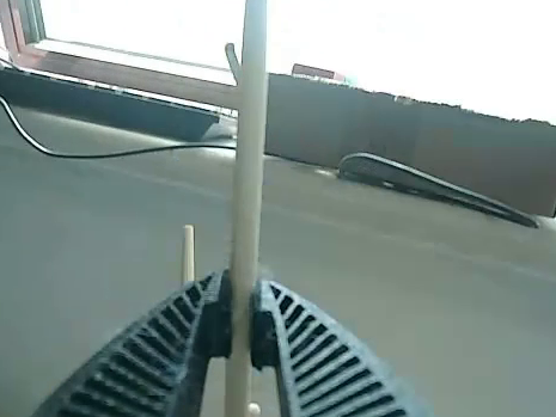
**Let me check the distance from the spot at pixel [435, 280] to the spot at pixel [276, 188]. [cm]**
~11.1 cm

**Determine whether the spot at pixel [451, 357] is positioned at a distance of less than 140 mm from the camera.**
nope

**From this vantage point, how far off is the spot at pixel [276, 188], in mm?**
Around 322 mm.

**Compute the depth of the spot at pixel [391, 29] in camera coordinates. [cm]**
The camera is 66.3 cm from the spot at pixel [391, 29].

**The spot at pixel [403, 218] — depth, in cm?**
Its depth is about 30.3 cm.

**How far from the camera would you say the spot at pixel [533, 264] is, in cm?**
The depth is 29.3 cm.

